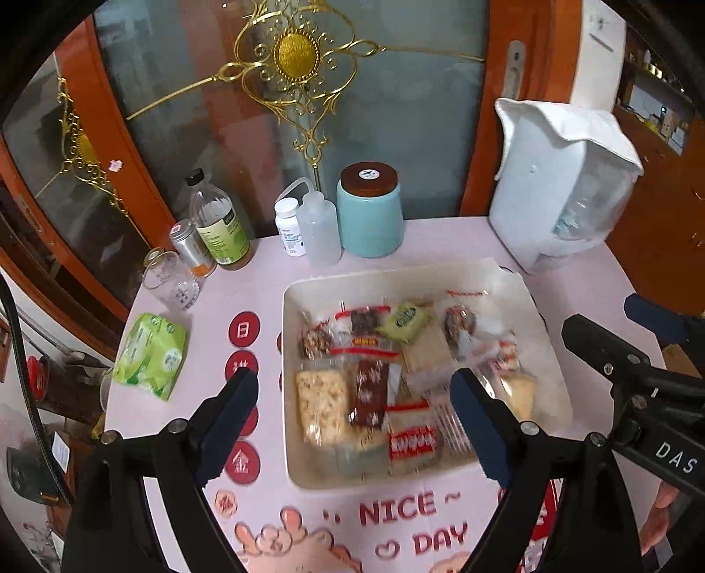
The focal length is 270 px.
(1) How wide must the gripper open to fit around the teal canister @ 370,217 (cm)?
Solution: About 9.7 cm, judging by the image.
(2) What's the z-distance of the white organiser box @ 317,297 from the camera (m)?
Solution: It's 0.360 m away.
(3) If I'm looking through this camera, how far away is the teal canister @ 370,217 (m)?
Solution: 0.388 m or so.
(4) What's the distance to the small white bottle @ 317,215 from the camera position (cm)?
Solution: Its depth is about 37.8 cm.
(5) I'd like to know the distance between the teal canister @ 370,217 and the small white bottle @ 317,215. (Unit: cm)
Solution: Looks like 7.9 cm.
